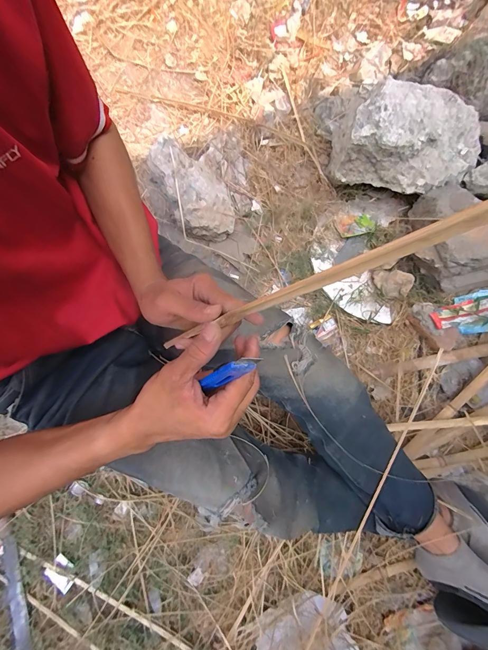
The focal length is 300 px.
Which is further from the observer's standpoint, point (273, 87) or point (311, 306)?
point (273, 87)

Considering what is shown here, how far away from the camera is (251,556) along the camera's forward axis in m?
0.636

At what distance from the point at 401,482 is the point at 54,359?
1.944ft

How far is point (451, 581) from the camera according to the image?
56.0cm

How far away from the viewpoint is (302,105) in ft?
3.011

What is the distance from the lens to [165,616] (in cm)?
61.8

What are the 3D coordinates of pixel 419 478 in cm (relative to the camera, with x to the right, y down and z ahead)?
(32.5, 28.5, 55.7)

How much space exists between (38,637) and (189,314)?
79.4cm

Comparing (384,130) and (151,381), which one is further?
(384,130)

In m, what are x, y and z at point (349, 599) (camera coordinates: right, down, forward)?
(0.225, 0.585, 0.642)

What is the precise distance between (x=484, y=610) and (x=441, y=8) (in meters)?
1.605

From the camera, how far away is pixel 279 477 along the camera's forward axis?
493mm

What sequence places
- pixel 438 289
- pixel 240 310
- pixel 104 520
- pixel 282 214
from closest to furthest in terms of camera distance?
pixel 240 310 → pixel 104 520 → pixel 438 289 → pixel 282 214

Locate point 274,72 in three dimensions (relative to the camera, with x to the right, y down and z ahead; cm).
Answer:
(9.2, -76.5, 91.0)

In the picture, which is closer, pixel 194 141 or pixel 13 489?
pixel 13 489

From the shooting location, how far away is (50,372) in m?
0.410

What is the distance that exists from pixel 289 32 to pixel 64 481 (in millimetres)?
1281

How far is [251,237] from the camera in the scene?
0.855 meters

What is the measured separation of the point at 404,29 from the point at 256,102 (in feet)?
1.831

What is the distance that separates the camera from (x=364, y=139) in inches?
26.93

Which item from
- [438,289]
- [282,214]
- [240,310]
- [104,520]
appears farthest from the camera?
[282,214]

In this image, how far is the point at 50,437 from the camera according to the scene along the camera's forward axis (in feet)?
0.986

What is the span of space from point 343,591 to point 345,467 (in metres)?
0.336
